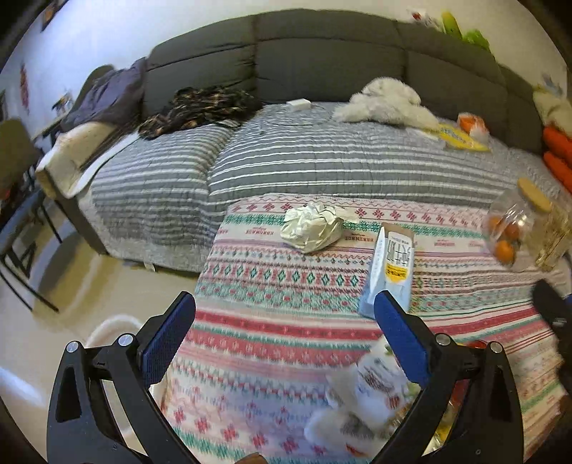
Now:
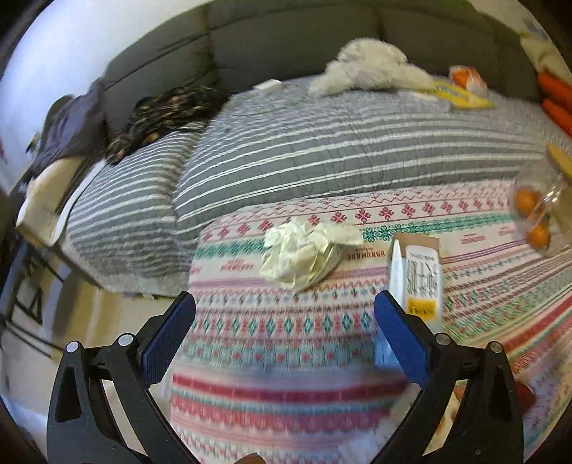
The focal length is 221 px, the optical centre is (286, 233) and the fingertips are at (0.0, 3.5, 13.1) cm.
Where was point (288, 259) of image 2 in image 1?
[305, 223]
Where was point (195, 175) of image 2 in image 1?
[232, 161]
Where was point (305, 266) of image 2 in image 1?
[316, 231]
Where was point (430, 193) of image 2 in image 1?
[415, 206]
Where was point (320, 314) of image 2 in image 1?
[321, 272]
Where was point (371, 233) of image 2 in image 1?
[365, 225]
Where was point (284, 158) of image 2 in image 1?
[308, 162]
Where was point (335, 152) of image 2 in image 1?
[347, 165]
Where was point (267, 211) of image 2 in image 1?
[288, 198]
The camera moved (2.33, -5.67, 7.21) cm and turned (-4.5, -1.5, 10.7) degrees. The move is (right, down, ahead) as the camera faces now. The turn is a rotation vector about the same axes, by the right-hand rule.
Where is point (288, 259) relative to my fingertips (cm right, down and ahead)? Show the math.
In image 1: (305, 223)
Lens distortion: small
Without the rotation = (305, 223) rotated by (4.5, 1.5, -10.7) degrees = (307, 202)
Shift in y = 202 - 259 = -57 px
Pixels from centre = 202 - 233 = -31 px
Depth = (focal length * move down - pixels from centre * move ahead) / shift = (221 * (-5.67) - (-31) * 7.21) / (-57) = (-1253.07 - (-223.51)) / (-57) = -1029.56 / (-57) = 18.1 cm
Right of the camera = (x - centre x) * depth / focal length = (288 - 286) * 18.1 / 221 = 0.2 cm
Down from the camera = (y - centre y) * depth / focal length = (259 - 233) * 18.1 / 221 = 2.1 cm
From the fingertips = (right, down, depth) - fingertips = (0.2, 2.1, 18.1) - (0.0, 3.5, 13.1) = (0.2, -1.4, 5.0) cm
Would closing now pinch that exact spot? no
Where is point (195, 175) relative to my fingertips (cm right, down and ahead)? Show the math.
In image 1: (232, 161)
Lens distortion: too large to triangulate
Depth by eye ~ 31.8 cm
Right of the camera ~ -14.2 cm
Down from the camera ~ -9.2 cm
From the fingertips = (right, down, depth) - fingertips = (-14.2, -9.2, 31.8) - (0.0, 3.5, 13.1) = (-14.2, -12.7, 18.7) cm
Would closing now pinch that exact spot? no
